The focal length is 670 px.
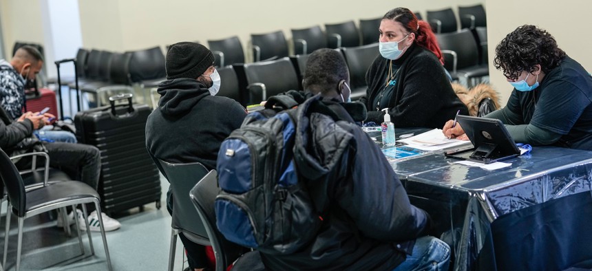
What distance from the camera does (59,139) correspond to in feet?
14.5

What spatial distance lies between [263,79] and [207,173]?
3.66 m

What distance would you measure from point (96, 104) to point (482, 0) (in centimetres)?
574

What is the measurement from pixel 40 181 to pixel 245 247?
5.81ft

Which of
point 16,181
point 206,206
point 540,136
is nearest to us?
point 206,206

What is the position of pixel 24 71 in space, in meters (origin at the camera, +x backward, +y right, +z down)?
(-4.87, -1.97, -0.47)

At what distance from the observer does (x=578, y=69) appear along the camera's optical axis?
2.58 m

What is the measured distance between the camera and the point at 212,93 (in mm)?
2943

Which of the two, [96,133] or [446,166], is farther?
[96,133]

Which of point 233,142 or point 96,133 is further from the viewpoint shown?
point 96,133

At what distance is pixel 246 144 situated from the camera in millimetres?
1825

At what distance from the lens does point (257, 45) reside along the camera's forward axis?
8.13 meters

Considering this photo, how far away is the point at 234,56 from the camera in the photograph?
7.91 metres

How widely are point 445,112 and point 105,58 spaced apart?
5.43 m

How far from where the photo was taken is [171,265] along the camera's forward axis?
9.36 ft

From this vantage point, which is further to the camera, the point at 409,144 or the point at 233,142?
the point at 409,144

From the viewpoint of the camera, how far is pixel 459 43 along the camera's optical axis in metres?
6.80

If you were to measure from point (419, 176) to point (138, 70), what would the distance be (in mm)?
5457

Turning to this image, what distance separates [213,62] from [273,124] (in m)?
0.97

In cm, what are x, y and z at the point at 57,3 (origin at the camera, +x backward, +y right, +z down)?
(-1031, -366, -204)

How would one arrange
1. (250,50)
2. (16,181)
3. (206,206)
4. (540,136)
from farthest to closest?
1. (250,50)
2. (16,181)
3. (540,136)
4. (206,206)

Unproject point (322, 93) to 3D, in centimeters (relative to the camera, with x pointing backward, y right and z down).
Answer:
(-216, 9, -14)

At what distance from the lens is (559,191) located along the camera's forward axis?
228cm
